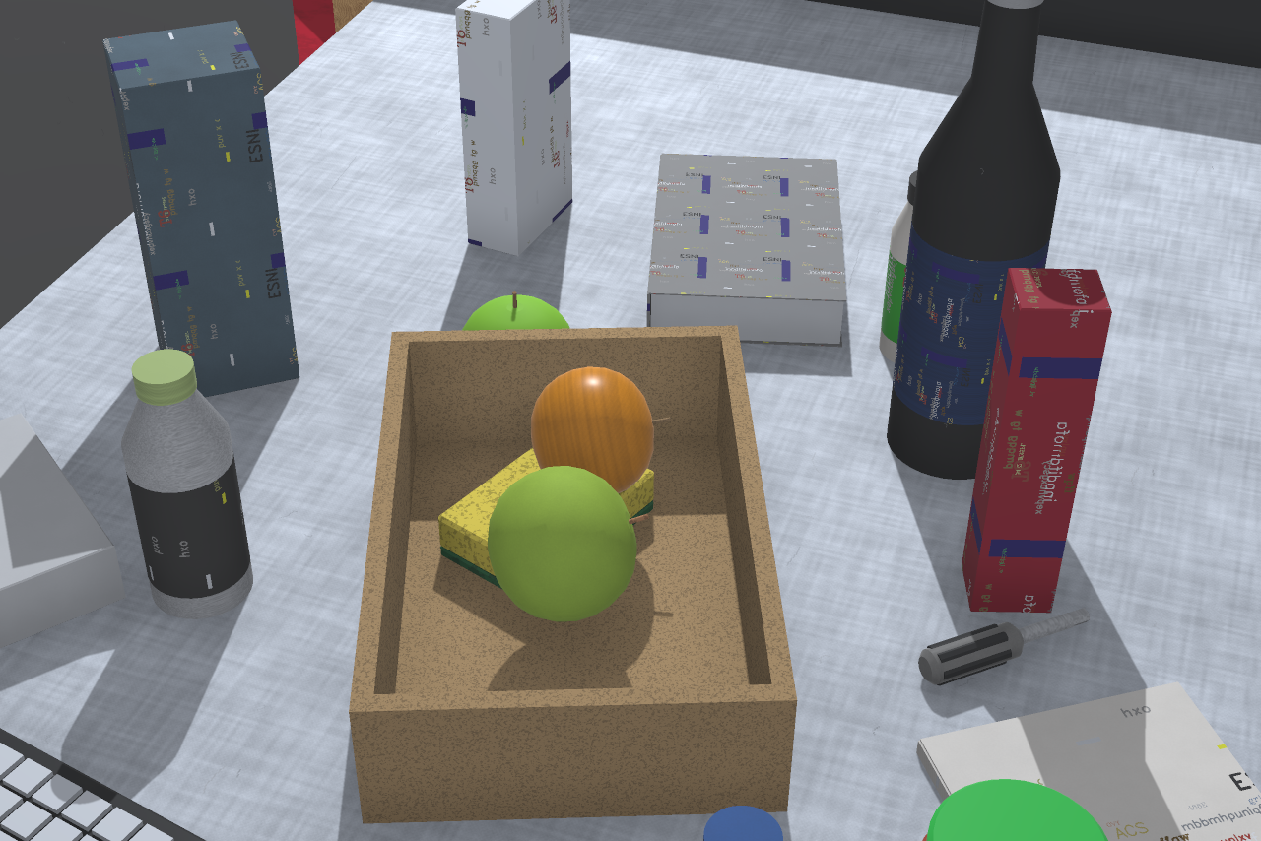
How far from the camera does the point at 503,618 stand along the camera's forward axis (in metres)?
0.950

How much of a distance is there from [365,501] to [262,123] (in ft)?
0.730

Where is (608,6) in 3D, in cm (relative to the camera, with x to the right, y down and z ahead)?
(-1.9, -36.3, 157.6)

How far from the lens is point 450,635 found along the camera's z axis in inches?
37.01

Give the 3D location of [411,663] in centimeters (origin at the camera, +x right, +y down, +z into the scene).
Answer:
(-11.3, 12.5, 92.4)

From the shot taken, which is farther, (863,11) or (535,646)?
(863,11)

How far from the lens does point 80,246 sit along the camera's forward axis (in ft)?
5.043

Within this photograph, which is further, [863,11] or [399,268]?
[863,11]

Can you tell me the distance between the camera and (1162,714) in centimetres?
88.9

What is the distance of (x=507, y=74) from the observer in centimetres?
116.2

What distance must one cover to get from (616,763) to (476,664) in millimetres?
126

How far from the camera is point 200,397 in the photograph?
2.958 ft

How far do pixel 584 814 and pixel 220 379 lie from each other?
40.7cm

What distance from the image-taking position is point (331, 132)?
138.7 centimetres

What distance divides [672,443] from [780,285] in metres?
0.147

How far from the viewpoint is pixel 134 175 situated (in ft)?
3.324

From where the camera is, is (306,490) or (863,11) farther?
(863,11)

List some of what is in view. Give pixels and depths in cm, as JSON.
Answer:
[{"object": "screwdriver", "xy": [987, 647], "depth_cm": 91.5}]
